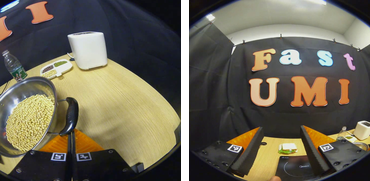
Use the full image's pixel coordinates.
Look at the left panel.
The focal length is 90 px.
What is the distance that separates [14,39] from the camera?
0.977 ft

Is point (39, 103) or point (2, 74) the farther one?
point (2, 74)

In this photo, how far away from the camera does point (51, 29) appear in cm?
41.9

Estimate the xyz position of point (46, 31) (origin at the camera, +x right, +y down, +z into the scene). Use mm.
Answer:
(-273, -488, 411)

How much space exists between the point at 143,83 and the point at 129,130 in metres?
0.176

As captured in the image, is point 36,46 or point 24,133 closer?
point 24,133

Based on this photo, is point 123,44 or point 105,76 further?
point 123,44

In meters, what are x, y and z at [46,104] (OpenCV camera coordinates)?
(-0.120, 0.046, 0.211)

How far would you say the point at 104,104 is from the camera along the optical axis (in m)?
0.204

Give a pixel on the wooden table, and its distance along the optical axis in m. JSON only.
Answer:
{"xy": [121, 101], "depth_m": 0.204}

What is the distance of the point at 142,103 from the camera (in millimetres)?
190

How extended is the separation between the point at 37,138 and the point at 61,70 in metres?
0.301

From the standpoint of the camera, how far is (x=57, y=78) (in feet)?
1.054

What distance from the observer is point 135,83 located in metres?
0.245

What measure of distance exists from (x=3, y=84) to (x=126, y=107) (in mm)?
829

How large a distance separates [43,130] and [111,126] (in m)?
0.151

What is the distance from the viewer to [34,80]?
0.750 feet

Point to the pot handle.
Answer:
[70,116]

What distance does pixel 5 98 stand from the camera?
19.2 cm
